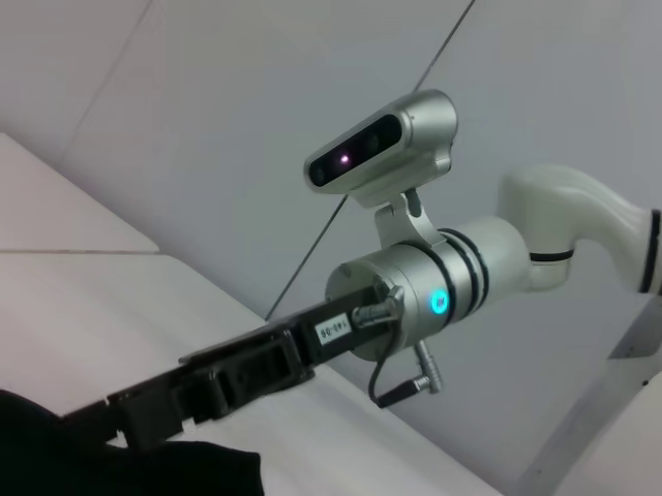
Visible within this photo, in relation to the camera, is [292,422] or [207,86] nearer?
[292,422]

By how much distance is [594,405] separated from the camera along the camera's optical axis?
2.034 metres

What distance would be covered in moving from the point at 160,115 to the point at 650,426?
183.6cm

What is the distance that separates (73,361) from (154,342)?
0.118m

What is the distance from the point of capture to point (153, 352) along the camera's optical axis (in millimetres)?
561

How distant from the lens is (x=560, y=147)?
0.809 m

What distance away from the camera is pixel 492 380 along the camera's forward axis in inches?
32.92

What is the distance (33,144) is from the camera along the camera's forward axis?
3.098 feet

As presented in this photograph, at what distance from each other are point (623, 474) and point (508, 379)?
1488 mm

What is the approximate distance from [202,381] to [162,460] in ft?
0.303

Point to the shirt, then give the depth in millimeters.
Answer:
(104, 470), 347 millimeters

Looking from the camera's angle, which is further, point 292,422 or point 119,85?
point 119,85

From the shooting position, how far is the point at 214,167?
2.943 ft

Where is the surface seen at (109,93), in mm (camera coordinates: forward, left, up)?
(922, 312, 231)

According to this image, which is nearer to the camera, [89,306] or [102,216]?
[89,306]

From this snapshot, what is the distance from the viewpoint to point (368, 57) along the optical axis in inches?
33.40

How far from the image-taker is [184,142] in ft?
2.966

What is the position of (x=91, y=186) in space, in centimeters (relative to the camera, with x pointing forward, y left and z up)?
(93.3, 34.2, 9.7)
